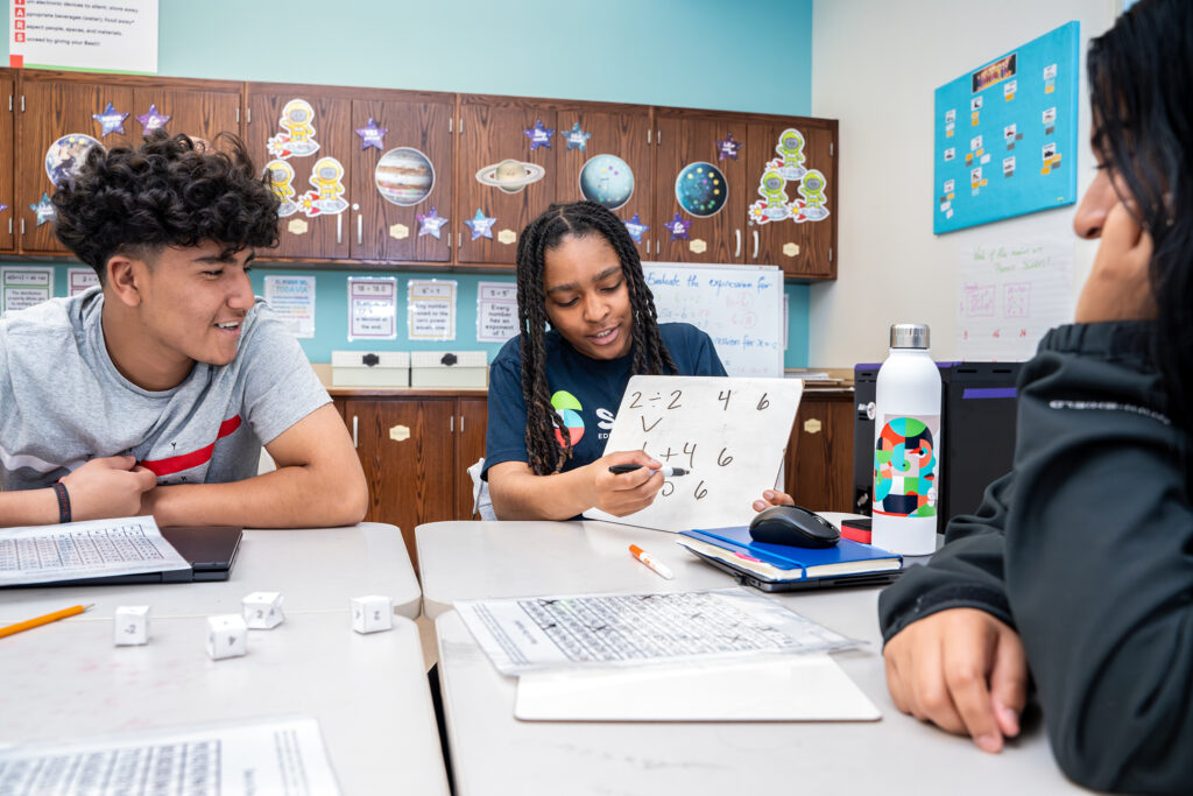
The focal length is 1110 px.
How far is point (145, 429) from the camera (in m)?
1.448
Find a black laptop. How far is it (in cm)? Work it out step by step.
Position in the image: (191, 547)
Edge pixels: (29, 585), (239, 542)
Size in pixels = sqrt((239 - 29)^2 + (585 - 542)^2) = 214 px
Actual size ≈ 22.4 cm
Depth = focal length * actual size / size in pixels = 1110 * 22.4 / 214 = 116.2 cm
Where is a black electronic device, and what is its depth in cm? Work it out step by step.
Position in the image: (793, 528)
Edge pixels: (750, 523), (840, 534)
Size in pixels = sqrt((840 - 750)^2 + (534 - 523)^2) = 91 px
Actual size ≈ 9.1 cm
Depth = focal length * actual size / size in pixels = 1110 * 9.1 / 91 = 111.0 cm
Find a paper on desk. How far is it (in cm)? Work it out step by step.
Position in the image: (637, 629)
Edge pixels: (468, 629), (855, 643)
Size in pixels = sqrt((855 - 468)^2 + (643 - 629)^2) = 387 px
Actual size ≈ 31.8 cm
Depth = focal length * actual size / size in pixels = 1110 * 31.8 / 387 = 91.2 cm
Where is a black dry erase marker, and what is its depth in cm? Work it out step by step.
Position in the image: (635, 466)
Edge pixels: (608, 467), (686, 471)
Size in pixels = sqrt((686 - 608)^2 + (471 - 467)^2) = 78 px
Actual size ≈ 9.5 cm
Depth = focal length * actual size / size in pixels = 1110 * 9.5 / 78 = 135.2 cm
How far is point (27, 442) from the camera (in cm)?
142.3
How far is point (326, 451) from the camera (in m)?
1.456
